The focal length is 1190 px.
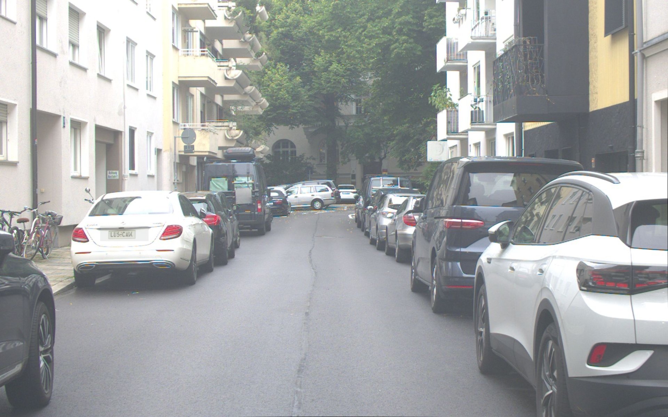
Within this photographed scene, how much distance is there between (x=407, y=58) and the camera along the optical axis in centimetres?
5409

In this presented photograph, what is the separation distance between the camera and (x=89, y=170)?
102 ft

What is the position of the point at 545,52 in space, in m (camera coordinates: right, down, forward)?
(4.33, -3.06, 24.20)

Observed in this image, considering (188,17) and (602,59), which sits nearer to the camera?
(602,59)

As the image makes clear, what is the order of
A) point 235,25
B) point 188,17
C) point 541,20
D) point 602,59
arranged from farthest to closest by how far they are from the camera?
point 235,25, point 188,17, point 541,20, point 602,59

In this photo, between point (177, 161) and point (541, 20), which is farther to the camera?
point (177, 161)

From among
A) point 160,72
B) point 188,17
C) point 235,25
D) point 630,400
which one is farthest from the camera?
point 235,25

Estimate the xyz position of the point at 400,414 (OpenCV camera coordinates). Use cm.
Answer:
(46, 140, 801)

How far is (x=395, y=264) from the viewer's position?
2444 centimetres

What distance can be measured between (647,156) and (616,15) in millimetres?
4078

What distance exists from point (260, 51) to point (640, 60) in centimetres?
4588

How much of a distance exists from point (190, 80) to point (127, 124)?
1175 centimetres

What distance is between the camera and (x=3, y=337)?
684cm

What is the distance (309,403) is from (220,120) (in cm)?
4763

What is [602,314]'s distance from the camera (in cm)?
617

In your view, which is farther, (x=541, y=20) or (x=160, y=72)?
(x=160, y=72)

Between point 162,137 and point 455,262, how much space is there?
95.8ft

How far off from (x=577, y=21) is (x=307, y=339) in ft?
46.5

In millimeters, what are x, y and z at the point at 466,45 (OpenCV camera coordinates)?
(4913, -5761, 43453)

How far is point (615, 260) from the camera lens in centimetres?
626

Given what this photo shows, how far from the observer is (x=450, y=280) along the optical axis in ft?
45.5

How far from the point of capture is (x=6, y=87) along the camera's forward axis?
23003 millimetres

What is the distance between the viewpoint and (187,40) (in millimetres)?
46767
